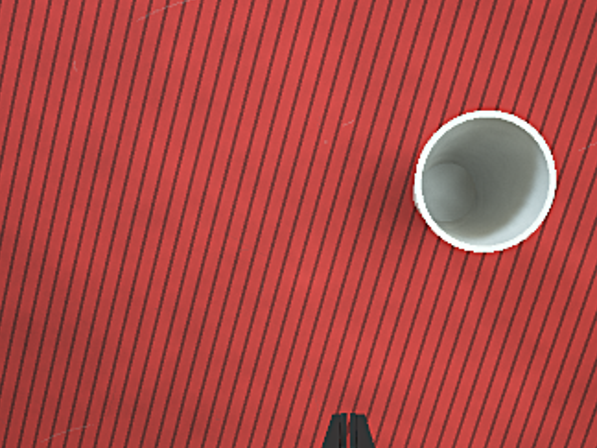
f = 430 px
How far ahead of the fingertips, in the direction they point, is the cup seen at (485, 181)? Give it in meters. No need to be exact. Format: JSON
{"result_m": 0.17}
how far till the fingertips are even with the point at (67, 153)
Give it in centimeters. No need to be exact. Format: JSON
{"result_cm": 20}
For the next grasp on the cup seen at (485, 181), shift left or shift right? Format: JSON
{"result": "right"}
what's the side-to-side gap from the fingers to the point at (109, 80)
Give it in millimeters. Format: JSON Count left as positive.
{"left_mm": 179}
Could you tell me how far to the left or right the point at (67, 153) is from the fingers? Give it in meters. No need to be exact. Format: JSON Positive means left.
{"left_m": 0.21}
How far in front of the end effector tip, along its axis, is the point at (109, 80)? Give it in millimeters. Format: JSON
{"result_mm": 203}
